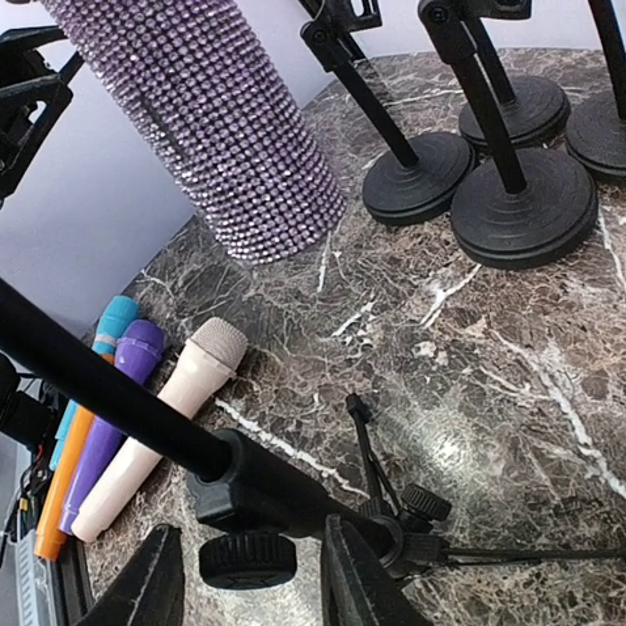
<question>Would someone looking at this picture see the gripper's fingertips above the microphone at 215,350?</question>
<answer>No.</answer>
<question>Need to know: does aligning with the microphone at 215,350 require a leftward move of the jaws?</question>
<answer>Yes</answer>
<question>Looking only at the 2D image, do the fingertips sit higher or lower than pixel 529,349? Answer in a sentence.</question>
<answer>In the 2D image, the fingertips appear lower than pixel 529,349.</answer>
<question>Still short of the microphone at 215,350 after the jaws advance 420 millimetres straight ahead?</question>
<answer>No</answer>
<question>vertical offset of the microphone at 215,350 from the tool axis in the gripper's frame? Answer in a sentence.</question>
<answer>The gripper's vertical error to the microphone at 215,350, expressed in its own frame, is 0.088 metres down.</answer>
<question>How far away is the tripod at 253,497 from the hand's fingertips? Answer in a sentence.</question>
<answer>The Euclidean distance from the gripper fingertips to the tripod at 253,497 is 0.013 metres.</answer>
